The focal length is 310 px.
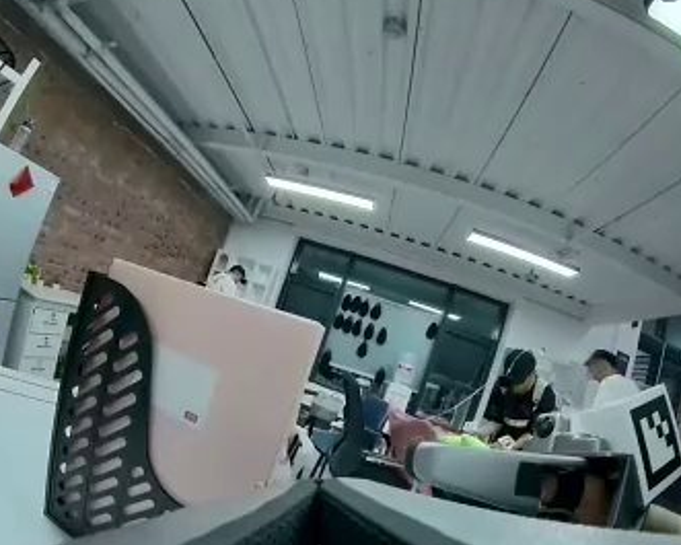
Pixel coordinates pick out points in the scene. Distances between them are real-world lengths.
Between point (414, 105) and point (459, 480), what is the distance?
2.662 metres

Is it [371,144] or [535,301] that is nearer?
[371,144]

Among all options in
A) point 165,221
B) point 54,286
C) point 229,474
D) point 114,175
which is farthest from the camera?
point 165,221

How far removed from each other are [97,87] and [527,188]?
4008 mm

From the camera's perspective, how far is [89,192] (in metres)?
2.465

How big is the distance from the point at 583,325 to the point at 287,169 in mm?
4958

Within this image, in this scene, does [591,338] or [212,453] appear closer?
[212,453]

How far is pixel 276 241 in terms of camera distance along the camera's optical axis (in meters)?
4.765

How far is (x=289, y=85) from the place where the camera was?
249.4 cm

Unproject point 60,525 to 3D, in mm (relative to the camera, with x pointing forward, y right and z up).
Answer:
(208, -337, -291)

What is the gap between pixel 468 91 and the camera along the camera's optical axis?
79.64 inches

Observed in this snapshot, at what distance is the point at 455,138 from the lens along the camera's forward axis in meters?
2.515

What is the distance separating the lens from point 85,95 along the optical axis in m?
2.132

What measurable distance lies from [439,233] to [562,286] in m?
2.085

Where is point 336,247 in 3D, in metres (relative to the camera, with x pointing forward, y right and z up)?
(4.790, -0.060, 0.382)

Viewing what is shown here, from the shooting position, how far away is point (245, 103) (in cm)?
287.7

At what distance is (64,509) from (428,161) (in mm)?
3236

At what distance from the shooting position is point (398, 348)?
4.451 meters

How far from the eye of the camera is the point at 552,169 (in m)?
2.356

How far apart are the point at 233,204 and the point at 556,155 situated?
390.7 cm

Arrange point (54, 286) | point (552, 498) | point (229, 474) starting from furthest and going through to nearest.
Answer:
point (54, 286), point (229, 474), point (552, 498)

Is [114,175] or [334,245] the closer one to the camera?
[114,175]

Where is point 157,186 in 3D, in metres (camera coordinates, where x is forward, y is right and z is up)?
(3.364, -2.146, 1.100)
